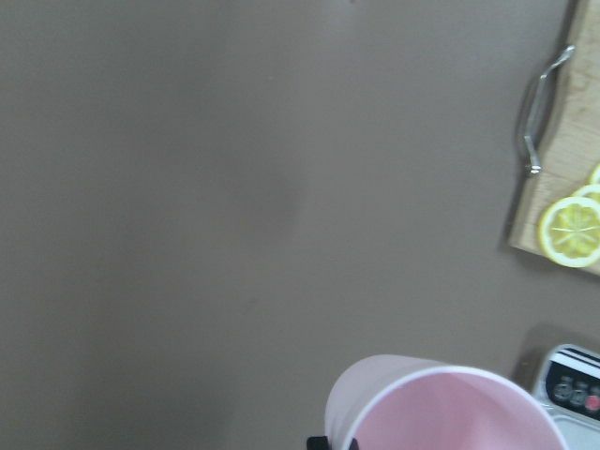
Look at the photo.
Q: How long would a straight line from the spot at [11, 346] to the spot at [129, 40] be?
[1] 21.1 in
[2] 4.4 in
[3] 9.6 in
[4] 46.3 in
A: 3
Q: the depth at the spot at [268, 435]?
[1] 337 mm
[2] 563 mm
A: 1
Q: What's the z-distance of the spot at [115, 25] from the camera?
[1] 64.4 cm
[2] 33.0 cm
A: 2
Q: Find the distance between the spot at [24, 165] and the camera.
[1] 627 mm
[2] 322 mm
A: 2
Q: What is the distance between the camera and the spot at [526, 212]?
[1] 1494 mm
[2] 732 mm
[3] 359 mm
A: 3
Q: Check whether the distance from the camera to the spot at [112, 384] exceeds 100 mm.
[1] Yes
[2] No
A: 1
